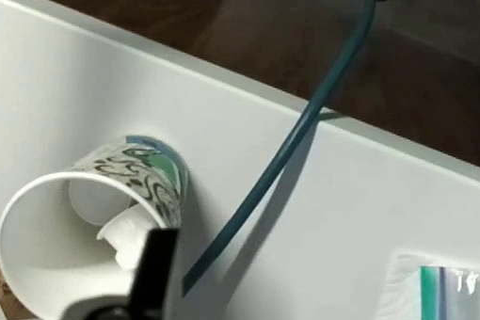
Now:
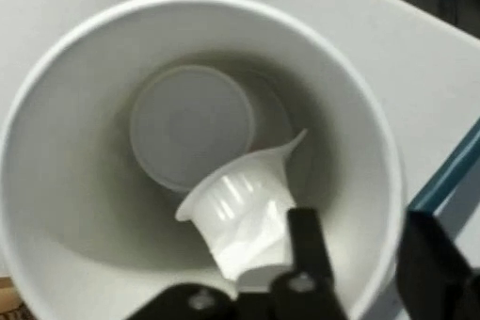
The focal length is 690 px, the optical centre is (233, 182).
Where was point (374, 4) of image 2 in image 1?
[211, 89]
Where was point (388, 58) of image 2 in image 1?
[223, 120]
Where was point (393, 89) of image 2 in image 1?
[229, 137]
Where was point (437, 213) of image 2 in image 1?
[264, 205]
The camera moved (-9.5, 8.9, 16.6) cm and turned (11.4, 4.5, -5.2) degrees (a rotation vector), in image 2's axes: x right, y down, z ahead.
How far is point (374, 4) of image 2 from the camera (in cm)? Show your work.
Same point in image 1: (211, 89)
Lens distortion: small
With the camera's turn undone = (211, 89) rotated by (-11.4, -4.5, 5.2) degrees = (159, 223)
Disparity in y = 223 − 4 = 219 px
Pixels from centre = 223 − 182 = 41 px
Depth = (focal length × move down − pixels from centre × move ahead) / disparity = (690 × 8.9 − 41 × 16.6) / 219 = (6141 − 680.6) / 219 = 5460.4 / 219 = 24.9 cm
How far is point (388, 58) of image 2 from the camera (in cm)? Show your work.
Same point in image 1: (223, 120)
Lens distortion: small
With the camera's turn undone = (223, 120) rotated by (-11.4, -4.5, 5.2) degrees = (168, 255)
Disparity in x = 168 − 388 = -220 px
Pixels from centre = 168 − 233 = -65 px
Depth = (focal length × move right − pixels from centre × move ahead) / disparity = (690 × (-9.5) − (-65) × 16.6) / (-220) = (-6555 − (-1079)) / (-220) = -5476 / (-220) = 24.9 cm
